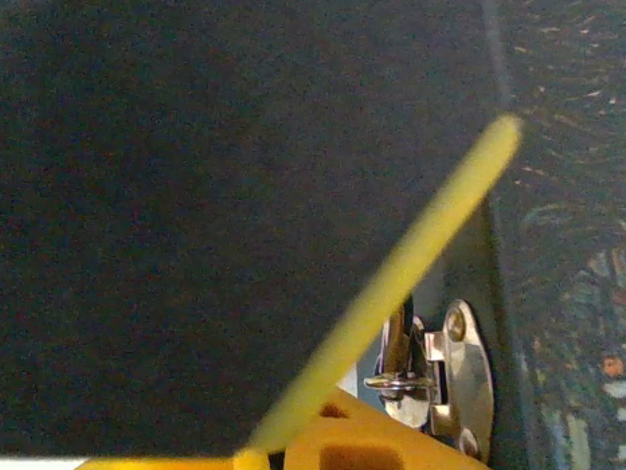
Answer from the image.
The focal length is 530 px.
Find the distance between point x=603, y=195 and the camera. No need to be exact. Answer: 0.08 m
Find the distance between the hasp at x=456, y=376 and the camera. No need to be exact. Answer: 0.08 m
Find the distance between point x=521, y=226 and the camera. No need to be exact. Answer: 0.07 m
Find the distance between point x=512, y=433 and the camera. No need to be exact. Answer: 0.07 m
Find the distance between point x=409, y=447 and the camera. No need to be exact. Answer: 0.07 m
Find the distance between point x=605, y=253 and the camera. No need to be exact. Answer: 0.07 m
